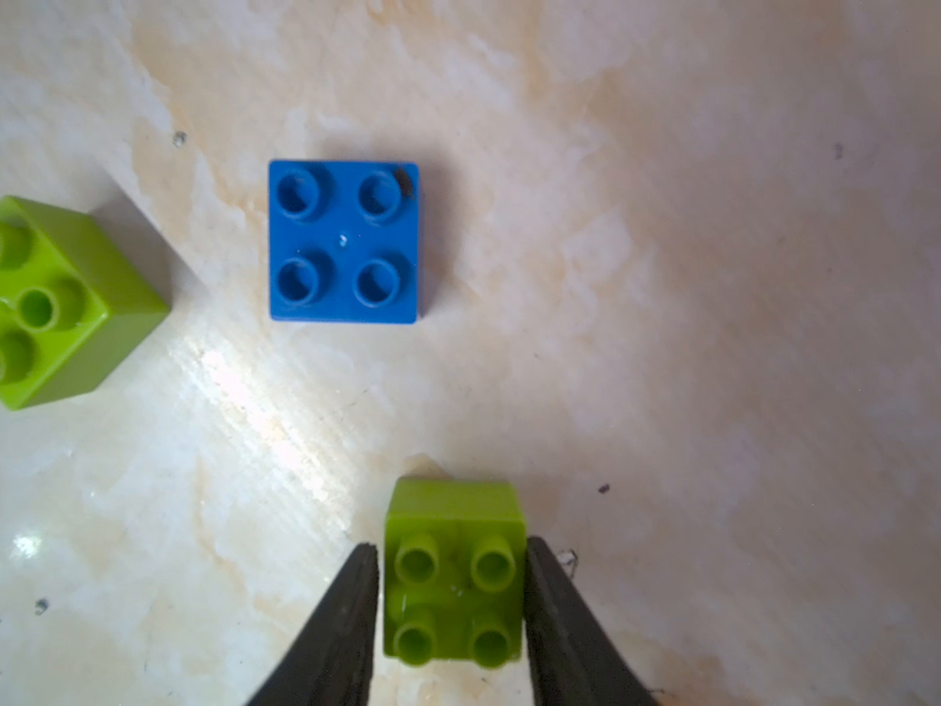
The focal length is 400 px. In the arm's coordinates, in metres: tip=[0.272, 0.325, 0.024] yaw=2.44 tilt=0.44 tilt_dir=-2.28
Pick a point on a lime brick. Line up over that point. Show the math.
Lime brick: pixel (456, 603)
Going straight down, the gripper lands at: (451, 565)
Error right in the picture ≈ 0.001 m
Error up in the picture ≈ -0.002 m
Picture right, in the arm's axes = (cos(yaw), sin(yaw)) = (cos(2.44), sin(2.44)) = (-0.764, 0.645)
Picture up, in the arm's axes = (-sin(yaw), cos(yaw)) = (-0.645, -0.764)
Move = error right × picture right + error up × picture up = 0.001 × (-0.764, 0.645) + (-0.002) × (-0.645, -0.764) = (0.001, 0.002) m
Goal = tip + move = (0.272, 0.325) + (0.001, 0.002) = (0.273, 0.327) m
Distance to move = √(0.001² + 0.002²) = 0.002 m
Lined up already (within 0.02 m)? 0.002 < 0.02, so yes
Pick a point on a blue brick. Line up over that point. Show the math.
Blue brick: pixel (343, 239)
Going straight down, the gripper lands at: (451, 565)
Error right in the picture ≈ -0.023 m
Error up in the picture ≈ 0.071 m
Picture right, in the arm's axes = (cos(yaw), sin(yaw)) = (cos(2.44), sin(2.44)) = (-0.764, 0.645)
Picture up, in the arm's axes = (-sin(yaw), cos(yaw)) = (-0.645, -0.764)
Move = error right × picture right + error up × picture up = -0.023 × (-0.764, 0.645) + 0.071 × (-0.645, -0.764) = (-0.028, -0.069) m
Goal = tip + move = (0.272, 0.325) + (-0.028, -0.069) = (0.244, 0.256) m
Distance to move = √((-0.028)² + (-0.069)²) = 0.074 m
Lined up already (within 0.02 m)? 0.074 ≥ 0.02, so no
